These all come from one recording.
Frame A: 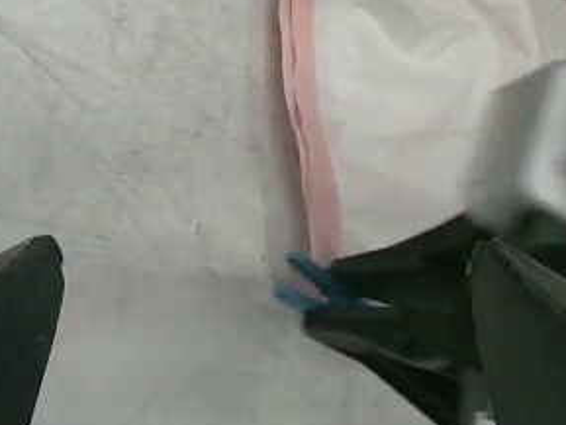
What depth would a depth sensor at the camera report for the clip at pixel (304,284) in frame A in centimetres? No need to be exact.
about 37 centimeters
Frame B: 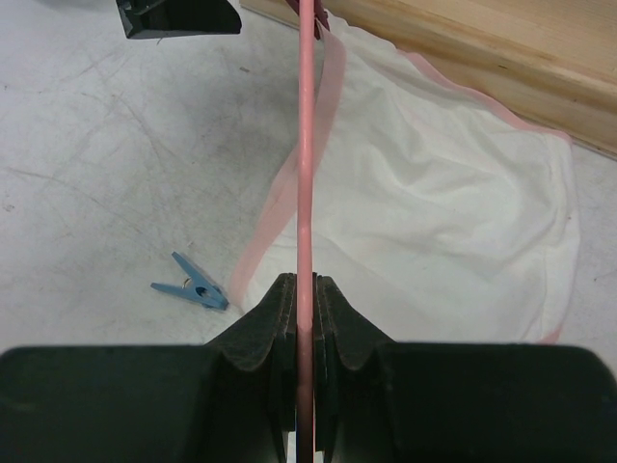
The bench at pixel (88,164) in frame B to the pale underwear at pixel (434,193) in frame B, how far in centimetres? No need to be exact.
about 28 centimeters
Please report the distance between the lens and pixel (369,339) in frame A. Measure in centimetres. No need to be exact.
about 27 centimeters
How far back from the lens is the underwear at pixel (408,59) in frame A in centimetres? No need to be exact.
about 43 centimeters
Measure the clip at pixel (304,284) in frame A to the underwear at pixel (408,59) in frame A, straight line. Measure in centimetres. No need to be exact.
about 15 centimeters
